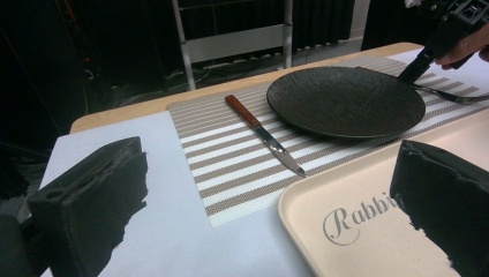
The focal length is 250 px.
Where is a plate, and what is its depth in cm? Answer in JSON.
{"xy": [345, 102], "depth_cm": 36.7}
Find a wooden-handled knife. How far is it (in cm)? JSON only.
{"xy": [262, 133], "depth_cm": 32.5}
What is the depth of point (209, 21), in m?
1.827
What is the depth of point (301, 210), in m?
0.227
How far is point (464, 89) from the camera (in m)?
0.389
